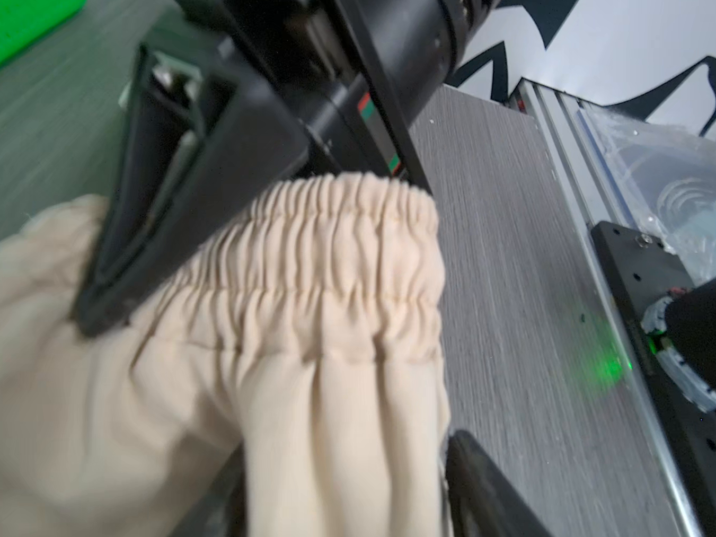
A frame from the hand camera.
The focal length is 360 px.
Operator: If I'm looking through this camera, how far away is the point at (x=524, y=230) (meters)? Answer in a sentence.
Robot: The z-distance from the camera to the point at (x=524, y=230) is 0.265 meters.
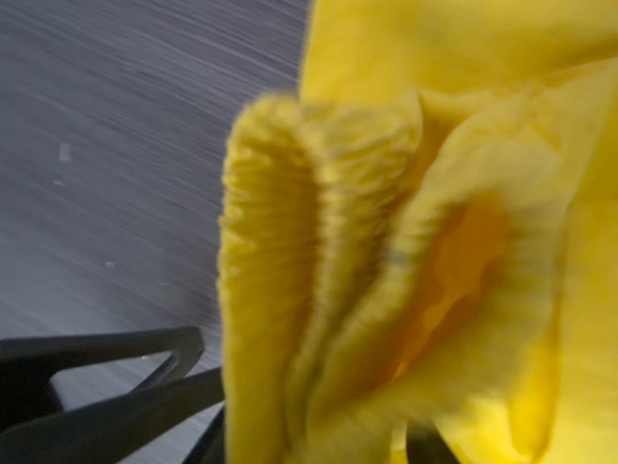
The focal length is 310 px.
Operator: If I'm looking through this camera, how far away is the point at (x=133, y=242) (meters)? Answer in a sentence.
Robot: The z-distance from the camera to the point at (x=133, y=242) is 0.201 meters.
